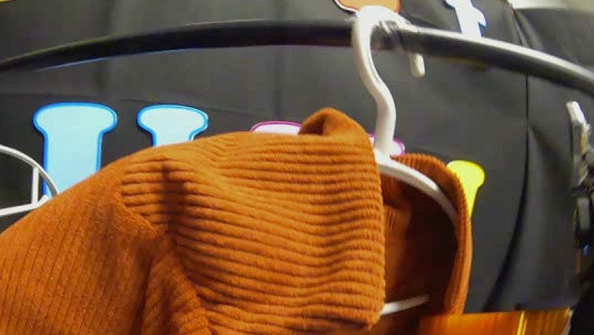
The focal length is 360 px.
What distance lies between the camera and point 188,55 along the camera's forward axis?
622mm

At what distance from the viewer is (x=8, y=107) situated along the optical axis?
1.620 ft

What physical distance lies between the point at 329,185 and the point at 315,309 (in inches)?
1.70

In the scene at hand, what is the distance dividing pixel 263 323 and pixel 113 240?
2.20 inches

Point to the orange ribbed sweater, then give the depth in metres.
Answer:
(217, 250), 0.093 metres

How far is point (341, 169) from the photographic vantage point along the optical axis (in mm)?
116

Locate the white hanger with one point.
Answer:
(382, 106)

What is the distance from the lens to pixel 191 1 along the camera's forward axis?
0.633 m

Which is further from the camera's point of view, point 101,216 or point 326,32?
point 326,32

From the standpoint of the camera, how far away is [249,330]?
0.286 ft

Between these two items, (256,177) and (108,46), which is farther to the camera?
(108,46)

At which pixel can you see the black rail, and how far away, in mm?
(217, 38), 168 mm

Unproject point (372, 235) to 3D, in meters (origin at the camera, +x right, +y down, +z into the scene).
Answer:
(0.024, 0.022, 0.106)

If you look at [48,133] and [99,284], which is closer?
[99,284]

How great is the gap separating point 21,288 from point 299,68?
2.189 feet

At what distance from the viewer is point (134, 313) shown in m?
0.099

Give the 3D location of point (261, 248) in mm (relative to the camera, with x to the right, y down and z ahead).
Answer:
(-9, 25, 96)

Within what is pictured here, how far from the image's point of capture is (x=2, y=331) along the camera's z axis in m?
0.080

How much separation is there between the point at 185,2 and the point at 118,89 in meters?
0.255

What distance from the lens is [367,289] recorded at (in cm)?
9.5
